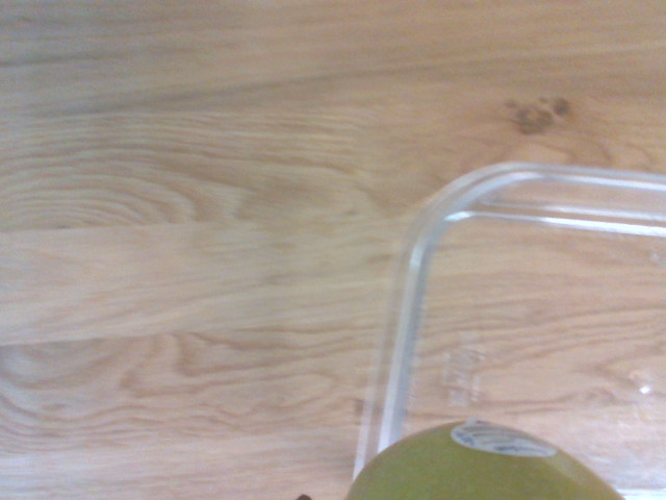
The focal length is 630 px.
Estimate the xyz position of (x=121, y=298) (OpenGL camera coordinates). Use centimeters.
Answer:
(-10.4, -2.7, -30.9)

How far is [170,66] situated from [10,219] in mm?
104

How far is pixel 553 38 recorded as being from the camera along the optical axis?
31.0cm

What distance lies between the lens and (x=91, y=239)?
30.2cm

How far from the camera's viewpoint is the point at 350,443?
31.4cm

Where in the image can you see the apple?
(478, 470)

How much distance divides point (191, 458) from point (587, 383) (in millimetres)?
200

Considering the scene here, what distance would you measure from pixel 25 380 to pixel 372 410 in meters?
0.169

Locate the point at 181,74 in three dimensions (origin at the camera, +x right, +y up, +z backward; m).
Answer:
(-0.072, 0.080, -0.300)

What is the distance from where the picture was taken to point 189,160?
30.2cm

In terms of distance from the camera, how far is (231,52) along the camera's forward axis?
0.301 meters

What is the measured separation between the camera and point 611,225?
0.316 meters

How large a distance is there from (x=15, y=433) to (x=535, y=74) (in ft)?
1.011

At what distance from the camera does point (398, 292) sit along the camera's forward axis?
0.311 metres

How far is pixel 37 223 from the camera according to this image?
0.985 feet
